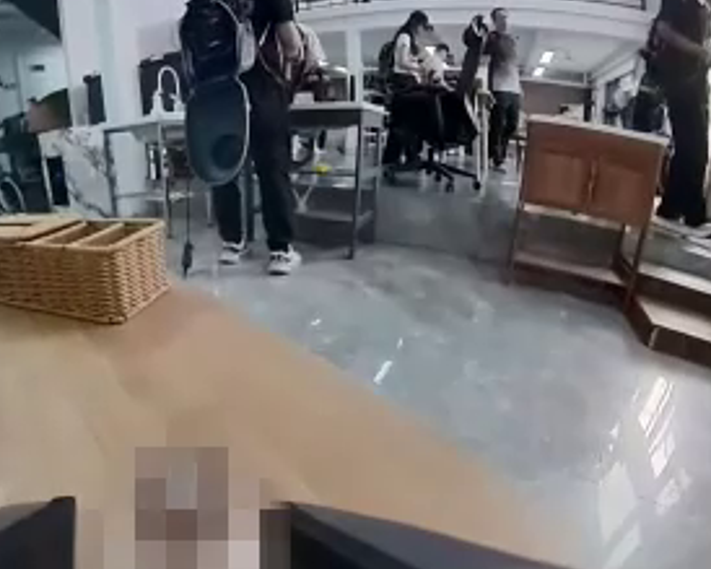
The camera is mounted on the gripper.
### Along the viewing direction, how far away is the container at column 190, row 565?
Approx. 15 cm.

### How far away from the viewer does the spot at column 481, row 50 sit?
Approx. 258 cm.

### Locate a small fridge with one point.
No small fridge visible.

